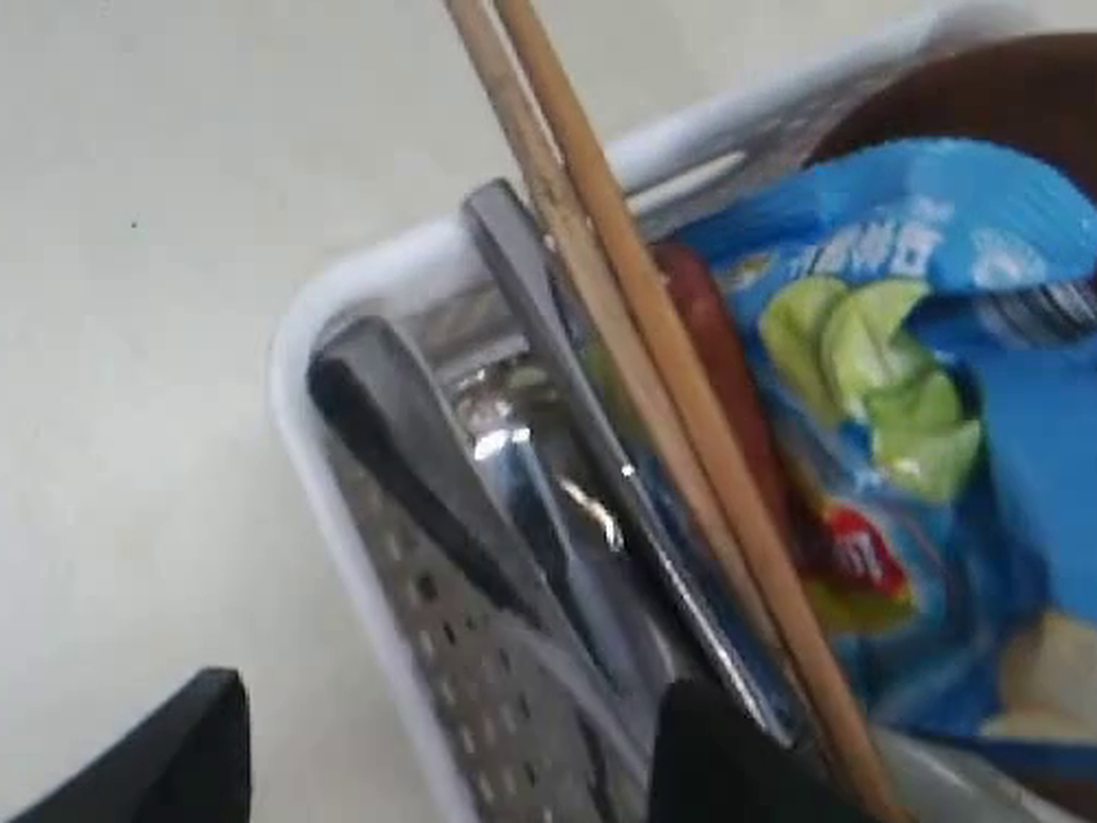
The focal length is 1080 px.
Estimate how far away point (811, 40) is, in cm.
27.1
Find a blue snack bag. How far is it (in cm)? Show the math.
Pixel: (894, 279)
Opposite edges: (864, 151), (1040, 623)
Size in pixels = sqrt((1040 - 864)^2 + (623 - 151)^2) = 504 px
Physical size: about 7.3 cm
Distance = focal length * physical size / size in pixels = 1080 * 7.3 / 504 = 15.6 cm
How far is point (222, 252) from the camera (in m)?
0.249
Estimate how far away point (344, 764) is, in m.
0.247
